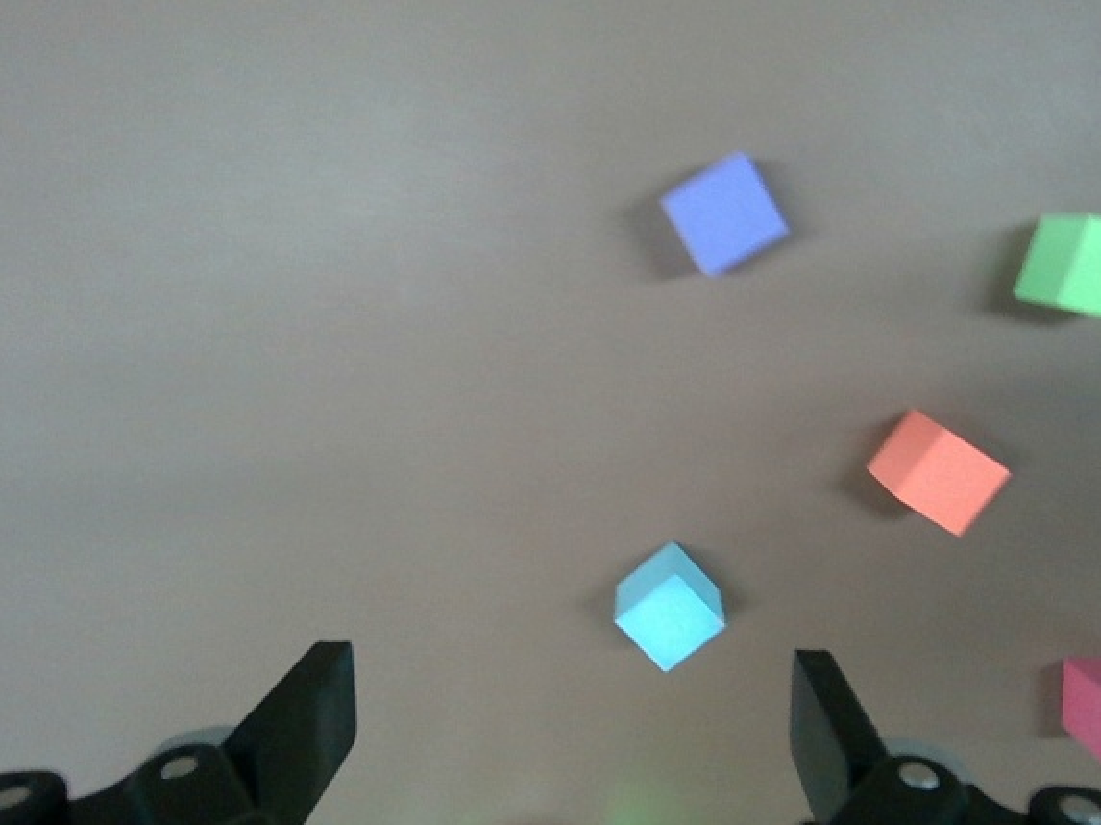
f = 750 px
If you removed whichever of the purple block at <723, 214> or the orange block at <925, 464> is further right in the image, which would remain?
The purple block.
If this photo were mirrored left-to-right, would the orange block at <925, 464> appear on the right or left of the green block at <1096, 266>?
Right.
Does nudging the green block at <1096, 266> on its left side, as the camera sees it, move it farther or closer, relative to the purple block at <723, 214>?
Farther.
